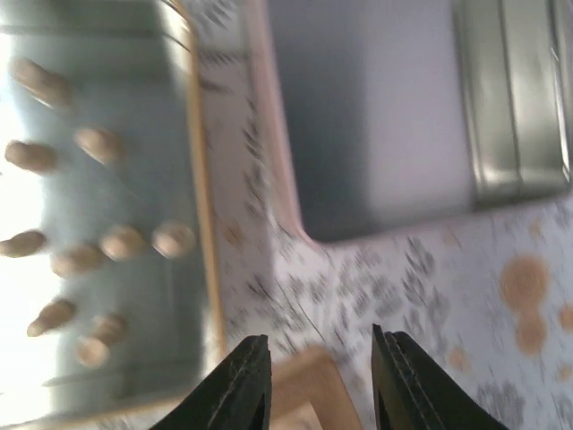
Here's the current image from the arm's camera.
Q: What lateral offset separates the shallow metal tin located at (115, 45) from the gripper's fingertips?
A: 116 mm to the left
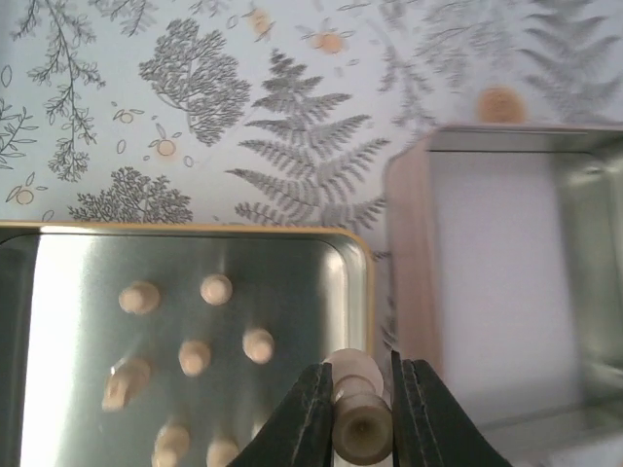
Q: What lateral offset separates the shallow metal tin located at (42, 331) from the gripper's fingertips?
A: 162 mm to the left
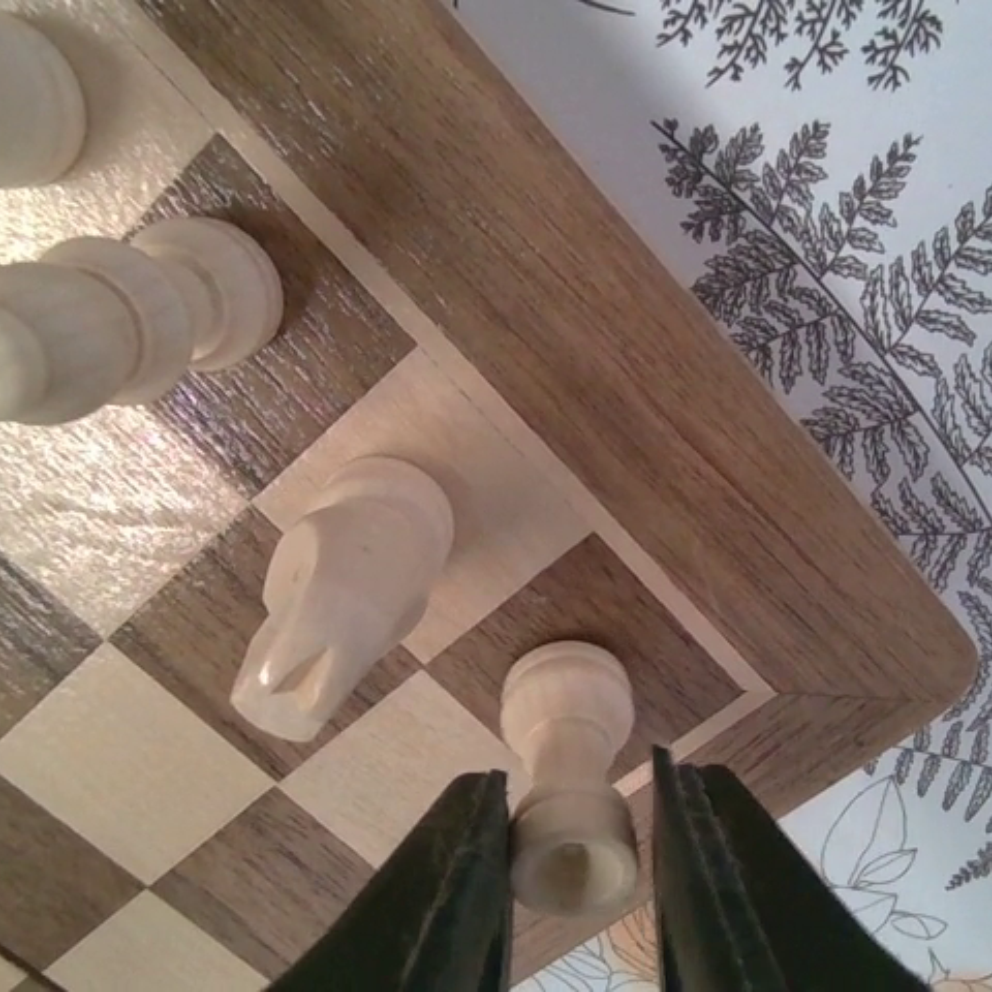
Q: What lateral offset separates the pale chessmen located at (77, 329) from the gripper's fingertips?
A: 40 mm to the left
